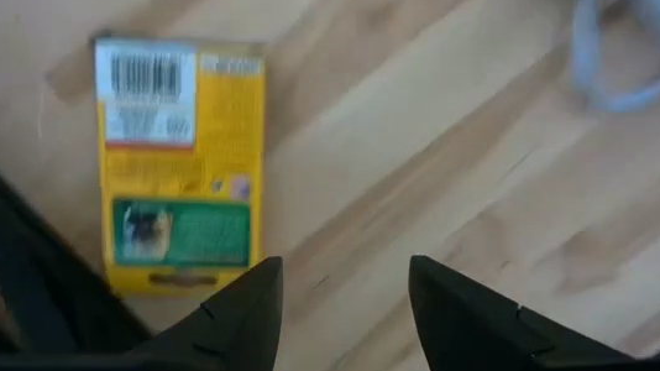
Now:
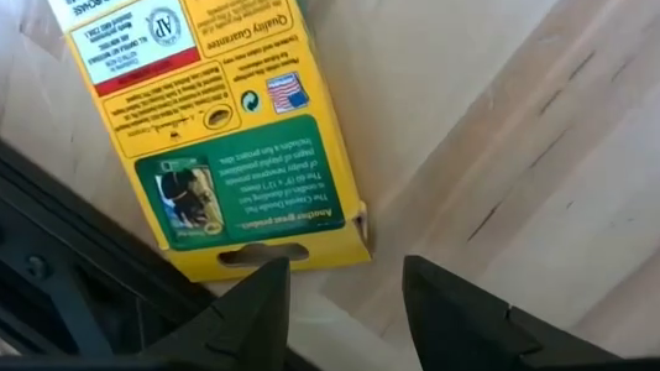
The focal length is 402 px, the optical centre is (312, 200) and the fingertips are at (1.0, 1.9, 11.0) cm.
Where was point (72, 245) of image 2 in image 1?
[31, 240]
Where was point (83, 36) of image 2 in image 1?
[114, 112]
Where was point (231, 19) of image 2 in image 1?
[222, 139]
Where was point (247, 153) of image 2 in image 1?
[202, 215]
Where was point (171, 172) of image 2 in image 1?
[139, 211]
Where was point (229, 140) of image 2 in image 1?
[193, 204]
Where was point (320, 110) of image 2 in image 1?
[254, 204]
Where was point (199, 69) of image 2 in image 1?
[189, 158]
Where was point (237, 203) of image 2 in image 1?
[183, 242]
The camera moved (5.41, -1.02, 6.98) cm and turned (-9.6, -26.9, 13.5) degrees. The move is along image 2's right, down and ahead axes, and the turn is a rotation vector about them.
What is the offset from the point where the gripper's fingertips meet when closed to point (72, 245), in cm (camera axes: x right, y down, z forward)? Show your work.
In image 1: (31, 240)
Lens distortion: small
Corrected for the turn = (31, 240) rotated by (9.6, 26.9, -13.5) degrees = (262, 204)
Disparity in x = 262 - 72 = 190 px
Pixels from centre = 262 - 312 = -50 px
Depth = (focal length × move right - pixels from centre × move ahead) / disparity = (402 × 5.41 - (-50) × 6.98) / 190 = (2174.82 - (-349)) / 190 = 2523.82 / 190 = 13.3 cm
Right of the camera = (x - centre x) × depth / focal length = (72 - 312) × 13.3 / 402 = -7.9 cm
Down from the camera = (y - centre y) × depth / focal length = (245 - 200) × 13.3 / 402 = 1.5 cm
Offset = (right, down, depth) - fingertips = (-7.9, 1.5, 13.3) - (1.0, 1.9, 11.0) = (-8.9, -0.4, 2.3) cm
Between the fingers? no
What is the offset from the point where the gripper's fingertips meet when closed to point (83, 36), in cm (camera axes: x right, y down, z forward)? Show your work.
In image 1: (114, 112)
Lens distortion: small
Corrected for the turn = (114, 112) rotated by (9.6, 26.9, -13.5) degrees = (291, 77)
Disparity in x = 291 - 83 = 208 px
Pixels from centre = 291 - 312 = -21 px
Depth = (focal length × move right - pixels from centre × move ahead) / disparity = (402 × 5.41 - (-21) × 6.98) / 208 = (2174.82 - (-146.58)) / 208 = 2321.4 / 208 = 11.2 cm
Right of the camera = (x - centre x) × depth / focal length = (83 - 312) × 11.2 / 402 = -6.4 cm
Down from the camera = (y - centre y) × depth / focal length = (36 - 200) × 11.2 / 402 = -4.6 cm
Offset = (right, down, depth) - fingertips = (-6.4, -4.6, 11.2) - (1.0, 1.9, 11.0) = (-7.4, -6.5, 0.2) cm
Between the fingers? no
